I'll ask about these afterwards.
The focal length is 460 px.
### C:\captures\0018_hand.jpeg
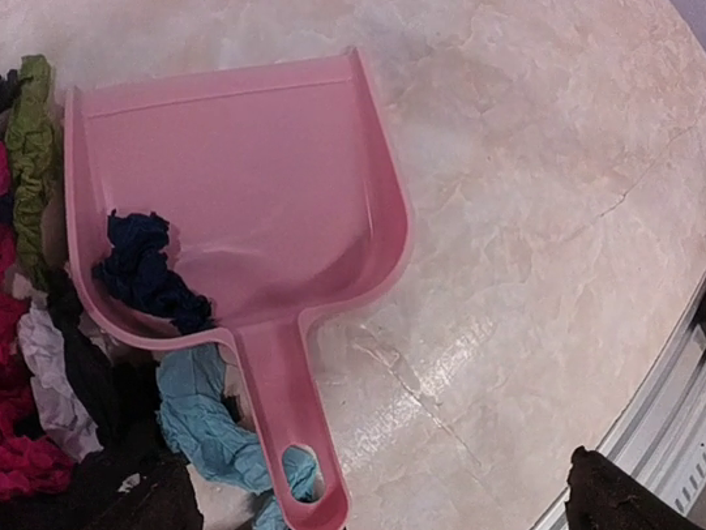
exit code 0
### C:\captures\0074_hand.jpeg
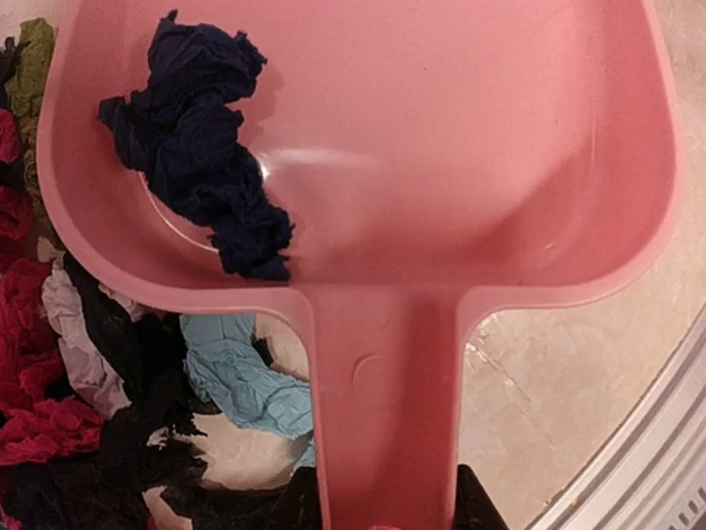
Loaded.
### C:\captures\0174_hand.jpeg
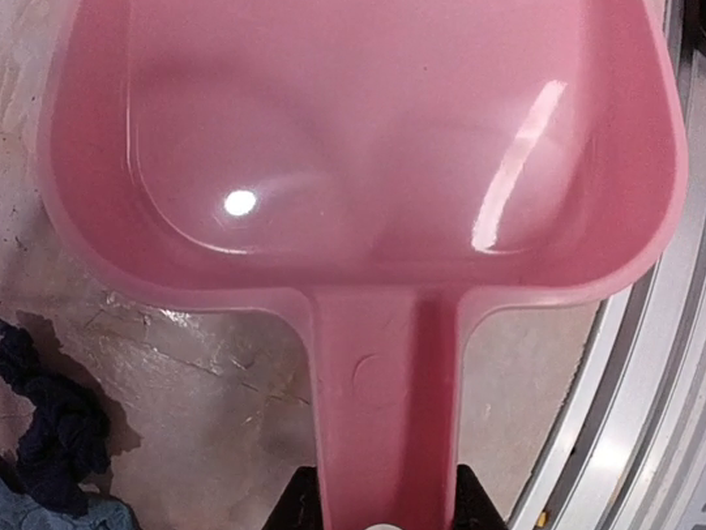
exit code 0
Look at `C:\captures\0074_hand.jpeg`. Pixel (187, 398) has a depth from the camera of 157 mm.
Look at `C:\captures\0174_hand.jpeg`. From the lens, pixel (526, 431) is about 137 mm away.
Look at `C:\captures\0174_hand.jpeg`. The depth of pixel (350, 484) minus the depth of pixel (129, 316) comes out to -51 mm.
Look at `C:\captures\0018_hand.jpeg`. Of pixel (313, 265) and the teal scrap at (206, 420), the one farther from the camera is pixel (313, 265).
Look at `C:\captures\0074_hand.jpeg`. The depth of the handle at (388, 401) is 72 mm.
